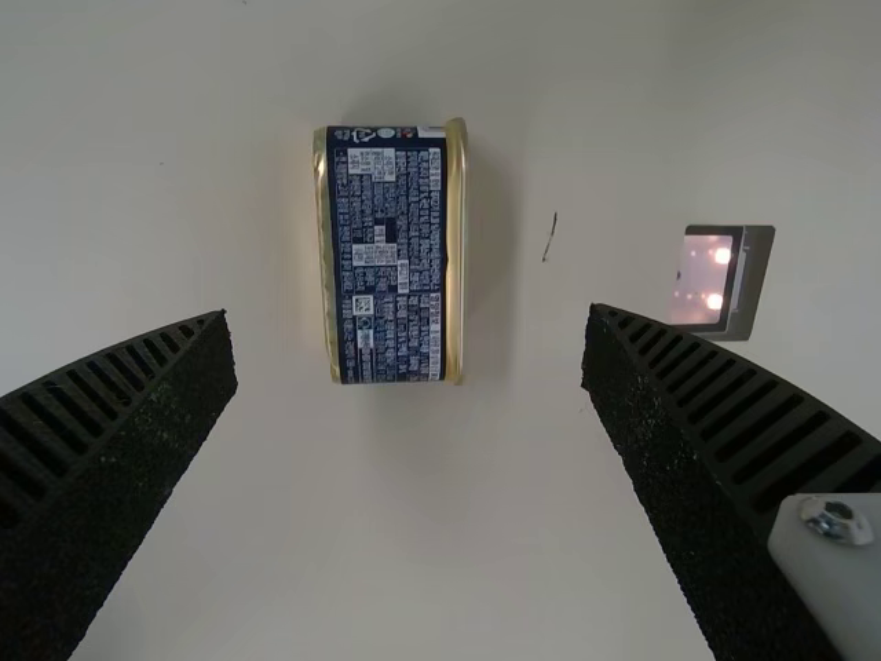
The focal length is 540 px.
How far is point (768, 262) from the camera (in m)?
0.28
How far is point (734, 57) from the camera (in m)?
0.24
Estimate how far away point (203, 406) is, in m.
0.11
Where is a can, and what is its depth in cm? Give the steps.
Position in the image: (390, 182)
Opposite edges: (389, 126), (393, 380)
Span in the image = √((393 - 389)² + (380 - 126)²) = 254 px
Physical span ≈ 8.9 cm
Depth = focal length · physical span / span in the image = 540 · 8.9 / 254 = 18.9 cm
